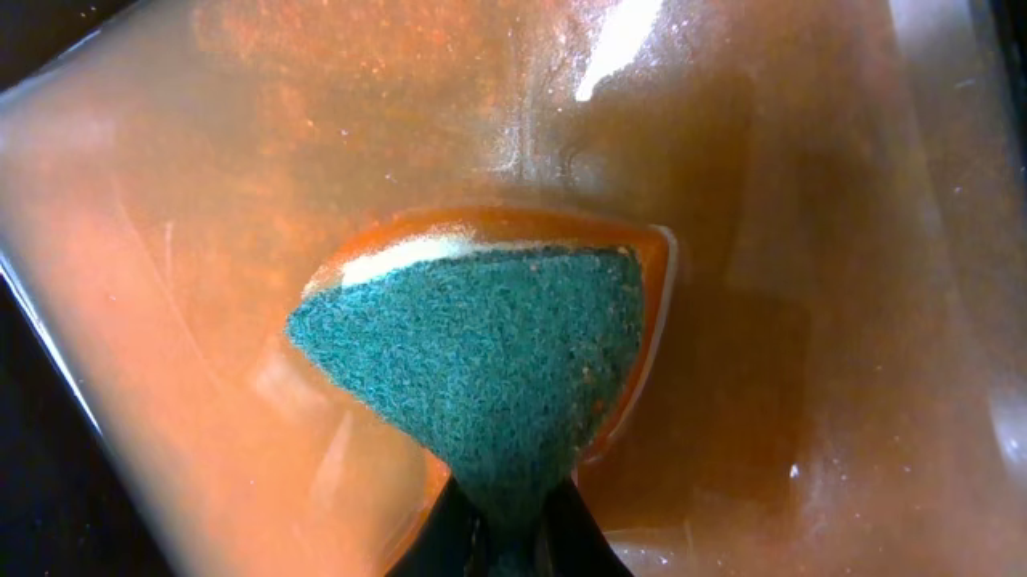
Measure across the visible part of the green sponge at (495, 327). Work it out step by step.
Physical span ≈ 3.7 cm
Edges: (401, 429), (568, 249)
Span in pixels = √((568 - 401)² + (429 - 249)²) = 246 px
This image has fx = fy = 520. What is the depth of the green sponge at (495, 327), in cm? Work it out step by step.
Depth = focal length × physical span / span in pixels = 520 × 3.7 / 246 = 7.8 cm
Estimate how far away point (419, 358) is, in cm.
7.7
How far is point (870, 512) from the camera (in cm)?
8.5
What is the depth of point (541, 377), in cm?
7.4
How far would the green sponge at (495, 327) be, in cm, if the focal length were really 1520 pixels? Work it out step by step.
Depth = focal length × physical span / span in pixels = 1520 × 3.7 / 246 = 22.9 cm
